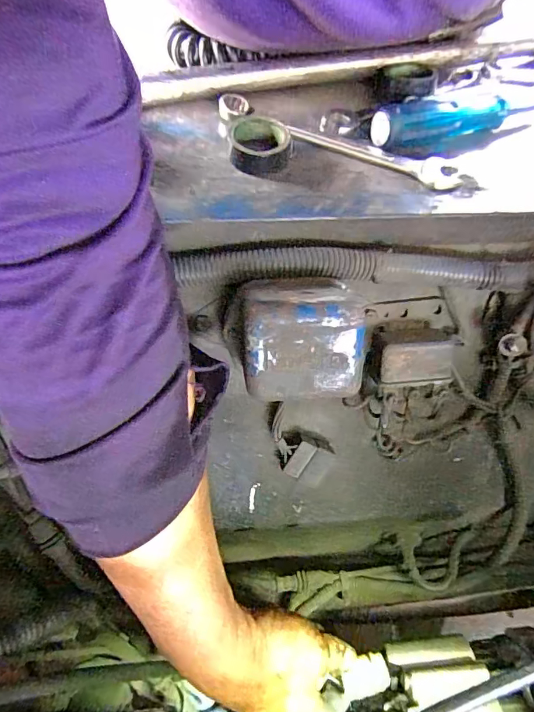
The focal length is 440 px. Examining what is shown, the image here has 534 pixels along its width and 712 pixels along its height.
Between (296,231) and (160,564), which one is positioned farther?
(296,231)

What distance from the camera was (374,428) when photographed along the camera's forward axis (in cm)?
32.9

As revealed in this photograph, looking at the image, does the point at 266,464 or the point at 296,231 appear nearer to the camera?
the point at 296,231

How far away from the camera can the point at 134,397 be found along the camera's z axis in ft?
0.672

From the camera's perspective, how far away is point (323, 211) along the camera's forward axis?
0.265 m

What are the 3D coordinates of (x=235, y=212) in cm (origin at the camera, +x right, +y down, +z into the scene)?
(-1.9, -8.6, 26.3)

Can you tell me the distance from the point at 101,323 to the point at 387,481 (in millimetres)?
253

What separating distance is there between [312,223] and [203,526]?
0.624 feet

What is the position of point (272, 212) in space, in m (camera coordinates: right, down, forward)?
(0.003, -0.086, 0.263)

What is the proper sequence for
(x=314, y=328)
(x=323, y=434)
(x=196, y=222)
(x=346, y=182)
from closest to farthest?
(x=314, y=328)
(x=196, y=222)
(x=346, y=182)
(x=323, y=434)

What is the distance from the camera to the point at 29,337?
179 mm

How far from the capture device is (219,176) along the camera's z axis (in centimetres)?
28.3

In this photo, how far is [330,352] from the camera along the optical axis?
226mm

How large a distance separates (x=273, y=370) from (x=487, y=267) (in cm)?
16.1

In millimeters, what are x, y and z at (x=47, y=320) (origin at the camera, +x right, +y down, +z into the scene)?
(-90, -15, 180)

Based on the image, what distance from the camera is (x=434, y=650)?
1.092 feet

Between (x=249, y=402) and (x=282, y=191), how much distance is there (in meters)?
0.144

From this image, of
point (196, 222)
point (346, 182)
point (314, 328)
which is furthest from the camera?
point (346, 182)

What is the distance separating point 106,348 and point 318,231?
0.147 meters

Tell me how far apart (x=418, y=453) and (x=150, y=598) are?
0.210 meters

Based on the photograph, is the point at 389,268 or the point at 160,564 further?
the point at 389,268

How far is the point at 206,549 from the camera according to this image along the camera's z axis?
0.831 ft

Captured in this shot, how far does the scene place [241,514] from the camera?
13.43 inches
